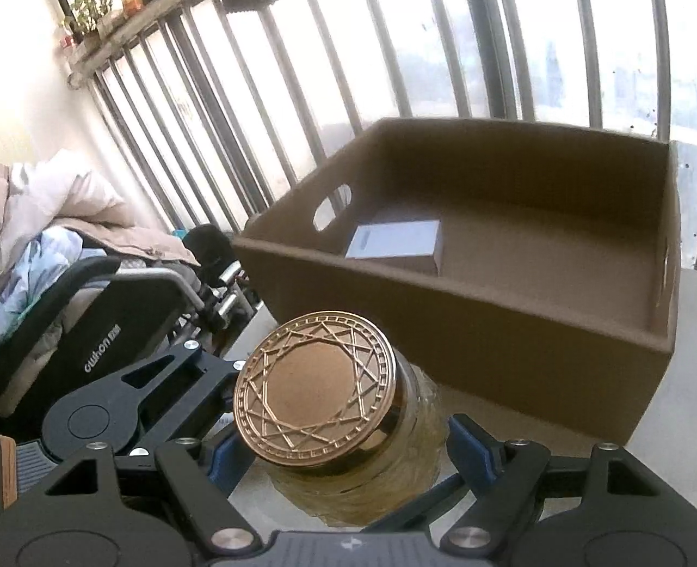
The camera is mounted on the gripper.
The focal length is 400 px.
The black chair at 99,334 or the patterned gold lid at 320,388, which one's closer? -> the patterned gold lid
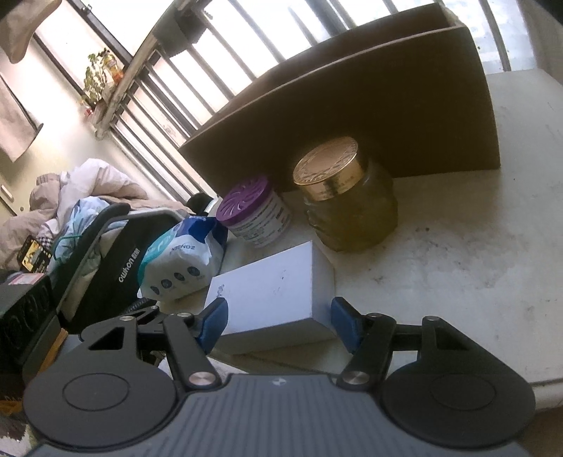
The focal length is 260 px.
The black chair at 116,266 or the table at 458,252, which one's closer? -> the table
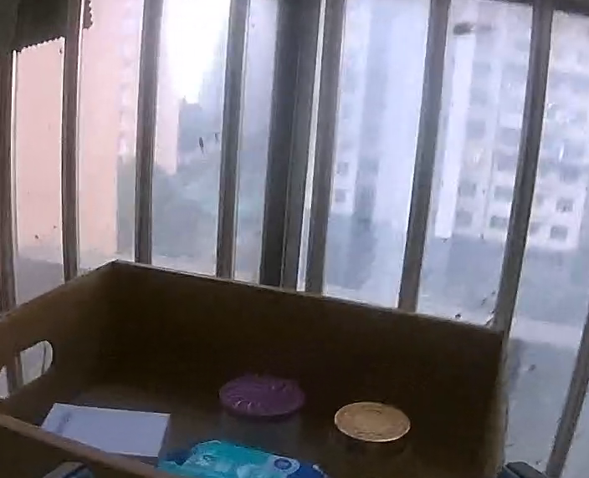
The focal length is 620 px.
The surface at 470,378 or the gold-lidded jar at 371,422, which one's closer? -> the gold-lidded jar at 371,422
